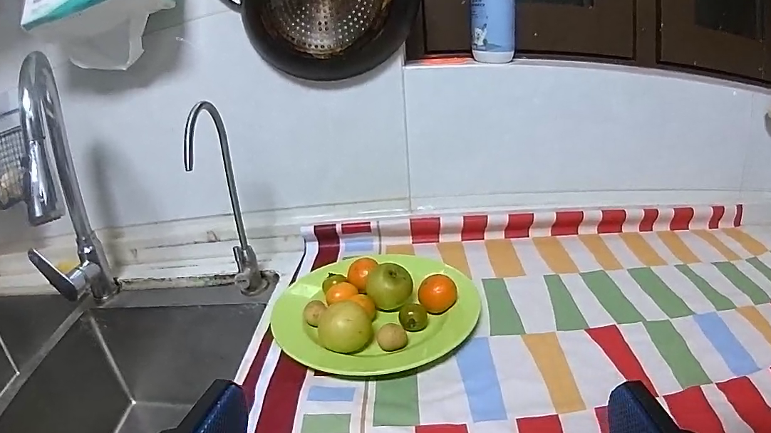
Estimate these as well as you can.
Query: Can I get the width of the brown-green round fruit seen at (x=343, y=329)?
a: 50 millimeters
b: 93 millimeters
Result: a
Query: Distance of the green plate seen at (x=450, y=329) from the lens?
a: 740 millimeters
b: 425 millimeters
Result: b
